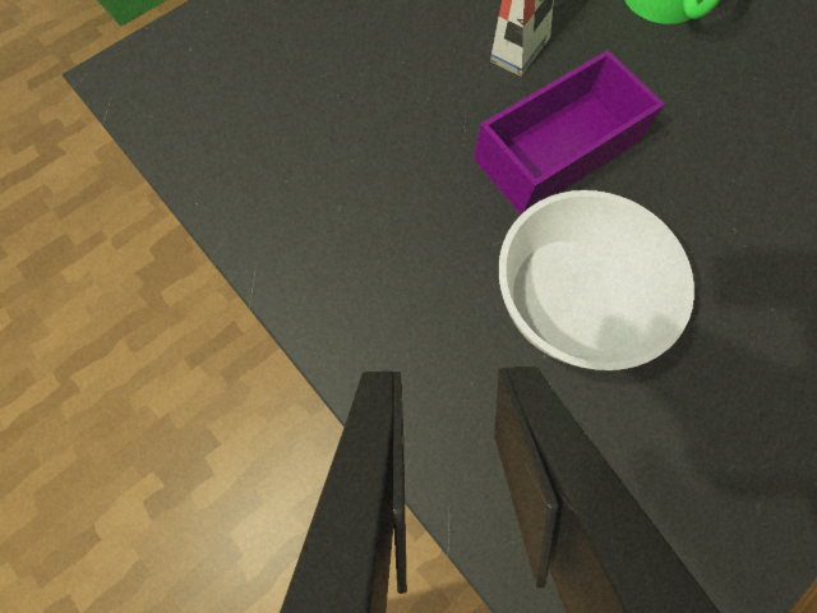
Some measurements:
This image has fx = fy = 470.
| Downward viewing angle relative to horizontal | 72° |
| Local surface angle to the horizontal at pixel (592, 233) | 71° |
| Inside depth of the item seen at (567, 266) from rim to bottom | 39 millimetres |
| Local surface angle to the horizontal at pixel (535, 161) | 0° |
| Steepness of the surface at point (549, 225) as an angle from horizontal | 72° |
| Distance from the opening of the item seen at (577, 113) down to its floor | 37 millimetres |
